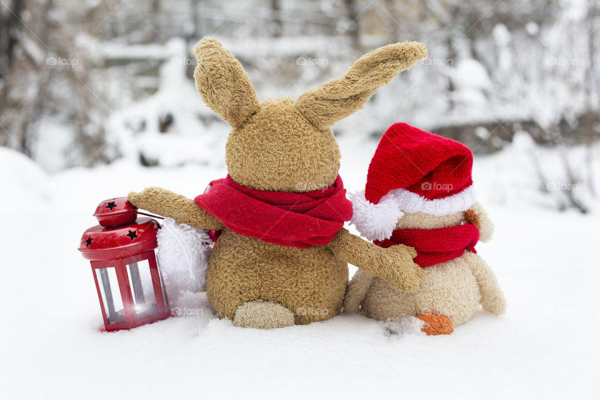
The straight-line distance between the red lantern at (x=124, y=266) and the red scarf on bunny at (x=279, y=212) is 0.18 m.
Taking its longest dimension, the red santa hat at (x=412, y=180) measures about 0.15 m.
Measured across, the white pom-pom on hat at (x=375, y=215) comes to 0.05 m.
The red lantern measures 0.07 m across.
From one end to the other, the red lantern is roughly 0.14 m.
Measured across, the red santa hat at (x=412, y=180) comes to 0.11 m.
